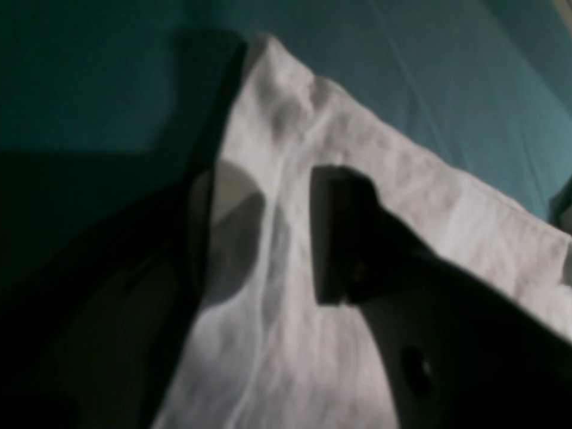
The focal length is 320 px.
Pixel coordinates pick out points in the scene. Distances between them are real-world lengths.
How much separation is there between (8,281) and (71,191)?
0.03 metres

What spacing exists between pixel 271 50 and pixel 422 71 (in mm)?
117

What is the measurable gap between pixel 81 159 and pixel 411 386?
108 mm

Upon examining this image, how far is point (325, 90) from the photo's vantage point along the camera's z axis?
0.15 metres

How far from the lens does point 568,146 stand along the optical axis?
0.37 metres

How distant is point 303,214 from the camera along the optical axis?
134 millimetres

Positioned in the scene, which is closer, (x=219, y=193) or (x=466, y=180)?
(x=219, y=193)

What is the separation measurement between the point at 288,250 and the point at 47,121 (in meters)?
0.09

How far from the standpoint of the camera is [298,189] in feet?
0.44

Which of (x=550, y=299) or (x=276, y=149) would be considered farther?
(x=550, y=299)

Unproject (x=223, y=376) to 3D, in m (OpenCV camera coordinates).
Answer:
(-0.021, 0.055, 0.109)

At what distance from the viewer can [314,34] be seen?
14.9 cm

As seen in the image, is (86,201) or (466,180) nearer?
(86,201)

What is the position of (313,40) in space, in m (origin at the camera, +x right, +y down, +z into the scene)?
(0.013, -0.079, 0.149)

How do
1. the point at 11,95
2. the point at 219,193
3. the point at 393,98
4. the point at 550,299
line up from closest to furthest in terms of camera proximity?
the point at 11,95, the point at 219,193, the point at 393,98, the point at 550,299

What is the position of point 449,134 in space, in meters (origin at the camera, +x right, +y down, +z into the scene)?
(0.109, -0.053, 0.219)

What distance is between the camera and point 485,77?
25.2 cm

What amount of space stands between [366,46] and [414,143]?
59 mm

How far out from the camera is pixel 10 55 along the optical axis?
85 mm

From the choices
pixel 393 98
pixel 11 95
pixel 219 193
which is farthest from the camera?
pixel 393 98

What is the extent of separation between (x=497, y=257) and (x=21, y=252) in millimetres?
283

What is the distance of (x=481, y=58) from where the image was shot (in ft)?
0.81

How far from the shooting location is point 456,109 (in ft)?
0.74
